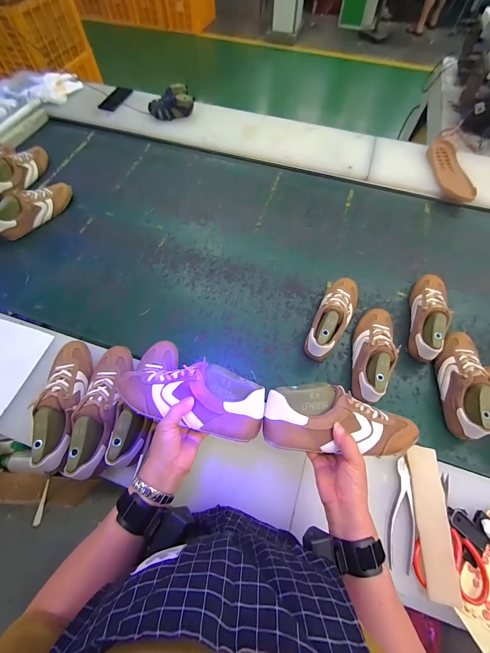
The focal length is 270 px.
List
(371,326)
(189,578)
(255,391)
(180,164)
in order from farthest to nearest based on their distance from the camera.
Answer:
(180,164)
(371,326)
(255,391)
(189,578)

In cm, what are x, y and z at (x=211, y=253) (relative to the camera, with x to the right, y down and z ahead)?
(-10.5, -23.0, 84.4)

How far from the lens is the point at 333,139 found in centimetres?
101.3

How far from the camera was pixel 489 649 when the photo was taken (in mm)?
426

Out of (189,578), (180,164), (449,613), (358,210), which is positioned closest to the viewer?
(189,578)

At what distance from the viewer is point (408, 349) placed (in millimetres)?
713

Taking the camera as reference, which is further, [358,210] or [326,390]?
[358,210]

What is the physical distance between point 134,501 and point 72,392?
0.992ft

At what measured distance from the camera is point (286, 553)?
29.7 cm

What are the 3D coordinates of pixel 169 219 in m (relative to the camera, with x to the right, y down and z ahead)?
(-0.258, -0.365, 0.918)

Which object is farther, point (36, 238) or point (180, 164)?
point (180, 164)

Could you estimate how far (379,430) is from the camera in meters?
0.413

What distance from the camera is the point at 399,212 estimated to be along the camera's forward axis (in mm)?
907

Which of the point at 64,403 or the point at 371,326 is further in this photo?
the point at 371,326

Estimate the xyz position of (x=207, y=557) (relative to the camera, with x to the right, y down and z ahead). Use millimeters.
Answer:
(-35, 215, 252)

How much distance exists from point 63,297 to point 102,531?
0.648 metres

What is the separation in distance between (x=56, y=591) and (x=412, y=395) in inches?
28.87

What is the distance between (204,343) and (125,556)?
1.470 ft

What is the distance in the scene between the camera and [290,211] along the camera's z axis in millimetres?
927

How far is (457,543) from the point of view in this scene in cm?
47.6

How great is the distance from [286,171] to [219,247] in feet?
1.433

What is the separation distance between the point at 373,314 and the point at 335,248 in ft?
0.809

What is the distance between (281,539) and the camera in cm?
41.4
